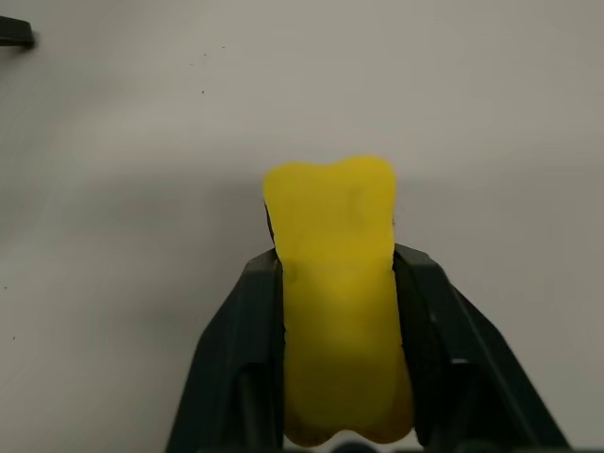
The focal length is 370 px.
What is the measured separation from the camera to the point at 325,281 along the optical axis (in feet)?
0.274

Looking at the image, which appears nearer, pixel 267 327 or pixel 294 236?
pixel 267 327

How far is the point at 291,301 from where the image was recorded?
8.3 centimetres

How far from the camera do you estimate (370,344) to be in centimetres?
7.8

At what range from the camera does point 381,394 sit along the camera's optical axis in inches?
2.98

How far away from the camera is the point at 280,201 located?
94 millimetres

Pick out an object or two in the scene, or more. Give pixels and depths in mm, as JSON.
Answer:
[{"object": "yellow eraser", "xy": [339, 302], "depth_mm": 82}]

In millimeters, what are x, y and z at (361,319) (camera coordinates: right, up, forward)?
(14, -20, 80)

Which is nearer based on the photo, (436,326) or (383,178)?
(436,326)

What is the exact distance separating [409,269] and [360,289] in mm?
11

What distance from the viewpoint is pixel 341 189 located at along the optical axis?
0.093 meters

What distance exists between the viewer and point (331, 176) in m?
0.094

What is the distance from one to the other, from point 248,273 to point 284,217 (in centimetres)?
1.9

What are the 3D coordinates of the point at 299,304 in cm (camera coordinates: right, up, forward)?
(0.1, -1.7, 8.2)

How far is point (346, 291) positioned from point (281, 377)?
0.078 ft

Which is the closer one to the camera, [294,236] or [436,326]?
[436,326]

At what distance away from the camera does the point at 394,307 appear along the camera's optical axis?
0.271 ft
